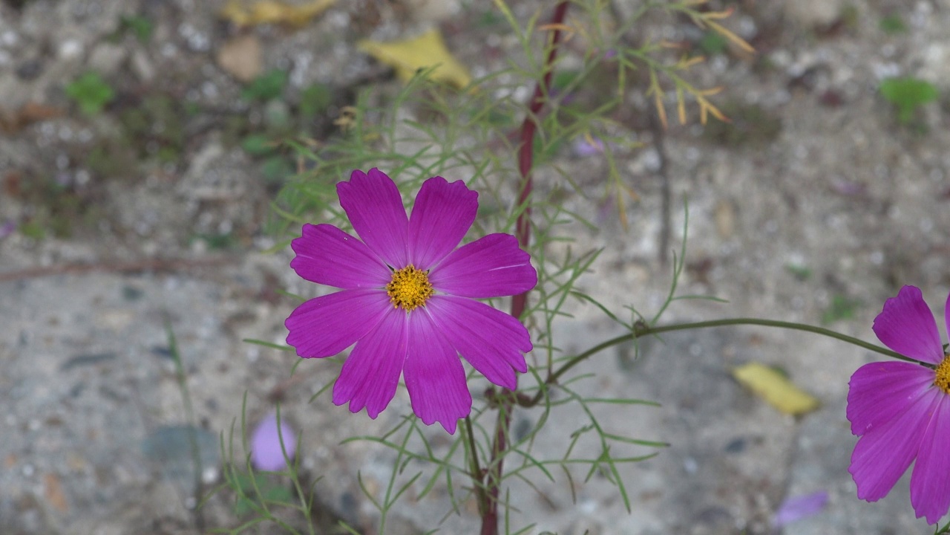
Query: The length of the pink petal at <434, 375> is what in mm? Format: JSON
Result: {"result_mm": 31}
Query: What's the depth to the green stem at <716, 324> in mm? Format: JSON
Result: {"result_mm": 342}
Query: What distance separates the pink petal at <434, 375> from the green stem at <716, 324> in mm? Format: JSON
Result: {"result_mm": 71}
